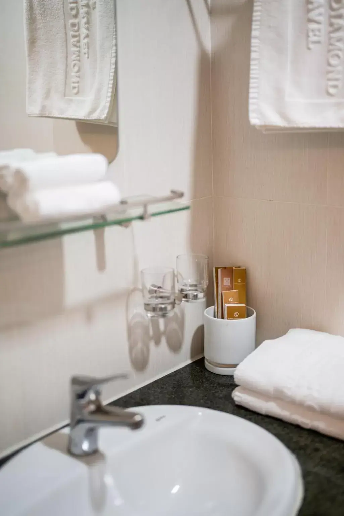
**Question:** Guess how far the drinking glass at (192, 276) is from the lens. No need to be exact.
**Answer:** 1.6m

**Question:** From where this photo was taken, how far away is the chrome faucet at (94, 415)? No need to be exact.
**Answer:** 1.3m

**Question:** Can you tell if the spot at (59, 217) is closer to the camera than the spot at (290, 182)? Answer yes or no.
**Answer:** Yes

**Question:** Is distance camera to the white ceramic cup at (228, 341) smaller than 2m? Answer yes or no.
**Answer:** Yes

